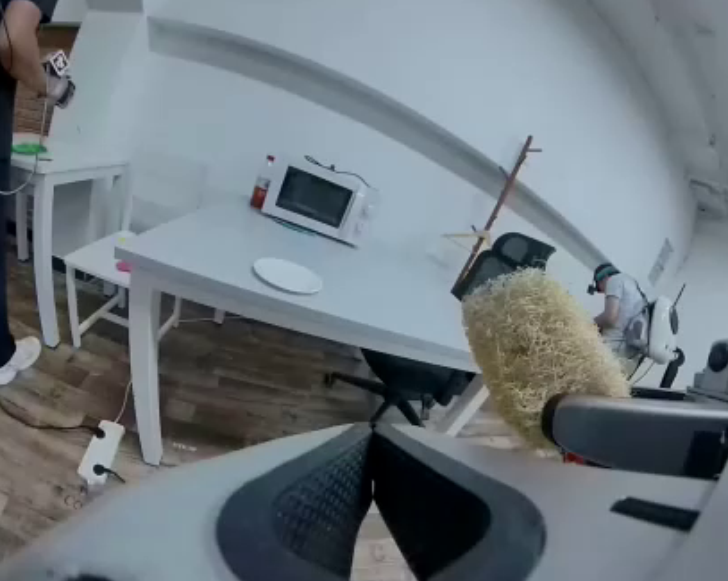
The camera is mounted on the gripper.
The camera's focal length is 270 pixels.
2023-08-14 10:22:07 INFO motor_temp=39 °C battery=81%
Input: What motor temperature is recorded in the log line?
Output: 39 °C
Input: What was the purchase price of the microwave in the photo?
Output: The photo cannot show that.
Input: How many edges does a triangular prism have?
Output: A triangular prism has nine edges.
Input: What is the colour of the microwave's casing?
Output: White
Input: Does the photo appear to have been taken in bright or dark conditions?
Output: Bright conditions
Input: How far does the camera sit from the spot at pixel <524, 77>?
Output: 1.26 m
Input: what depth is the plate located at <287, 274> at
Output: 0.57 m
